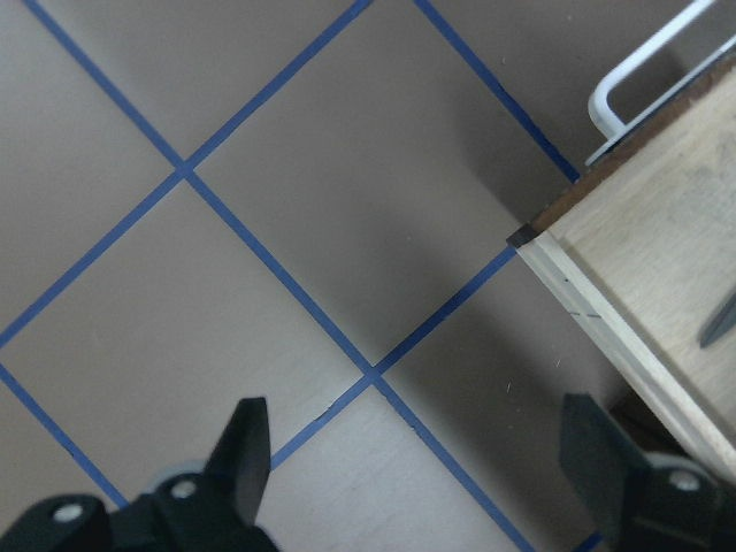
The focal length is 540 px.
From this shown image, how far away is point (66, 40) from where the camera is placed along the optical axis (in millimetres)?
442

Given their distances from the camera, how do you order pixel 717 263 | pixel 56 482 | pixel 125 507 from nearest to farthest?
pixel 125 507, pixel 717 263, pixel 56 482

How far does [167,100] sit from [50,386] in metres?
0.26

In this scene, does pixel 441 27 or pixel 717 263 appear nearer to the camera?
pixel 717 263

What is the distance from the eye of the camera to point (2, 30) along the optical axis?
44.2 centimetres

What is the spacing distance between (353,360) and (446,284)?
0.10 meters

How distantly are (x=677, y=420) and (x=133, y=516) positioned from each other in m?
0.30

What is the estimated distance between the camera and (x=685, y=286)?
325 millimetres

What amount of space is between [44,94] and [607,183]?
1.453ft

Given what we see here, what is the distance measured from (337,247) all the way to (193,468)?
22.6 centimetres

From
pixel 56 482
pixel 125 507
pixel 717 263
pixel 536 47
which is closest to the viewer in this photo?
pixel 125 507

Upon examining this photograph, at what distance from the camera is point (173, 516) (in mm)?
92

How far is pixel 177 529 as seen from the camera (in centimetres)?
8.9

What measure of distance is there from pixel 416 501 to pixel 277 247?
0.800ft

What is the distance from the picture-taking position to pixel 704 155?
323mm

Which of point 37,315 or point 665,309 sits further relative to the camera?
point 37,315

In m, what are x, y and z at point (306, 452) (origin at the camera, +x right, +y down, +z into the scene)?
(-0.060, 0.151, 0.454)

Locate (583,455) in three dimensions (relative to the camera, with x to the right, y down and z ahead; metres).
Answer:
(0.049, 0.043, 0.128)

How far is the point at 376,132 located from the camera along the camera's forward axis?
1.436ft

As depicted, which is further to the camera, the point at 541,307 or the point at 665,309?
the point at 541,307

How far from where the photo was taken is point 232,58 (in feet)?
1.44

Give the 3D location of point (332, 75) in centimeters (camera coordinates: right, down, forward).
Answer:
(-3.6, -16.2, 43.7)

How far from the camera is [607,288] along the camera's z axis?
12.96 inches
